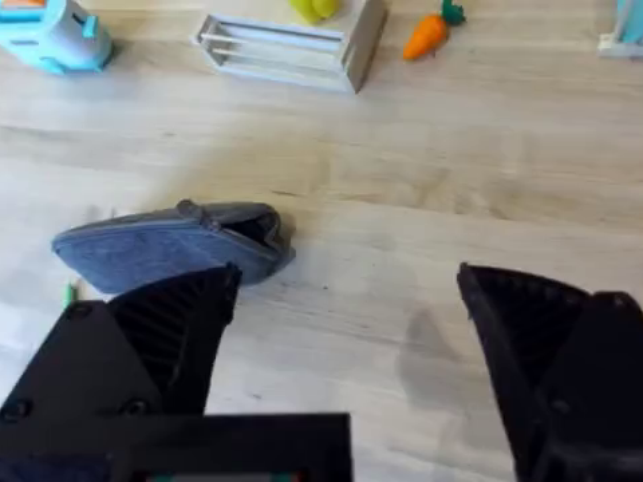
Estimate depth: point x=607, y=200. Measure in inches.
Close to 17.0in.
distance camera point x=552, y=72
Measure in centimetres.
Looks like 47.4cm.
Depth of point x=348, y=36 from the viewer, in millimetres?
488mm.
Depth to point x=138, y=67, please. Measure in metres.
Its depth is about 0.644m.
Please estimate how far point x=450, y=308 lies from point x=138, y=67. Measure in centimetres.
They're about 49.7cm apart.
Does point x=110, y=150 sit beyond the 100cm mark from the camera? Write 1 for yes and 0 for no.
0
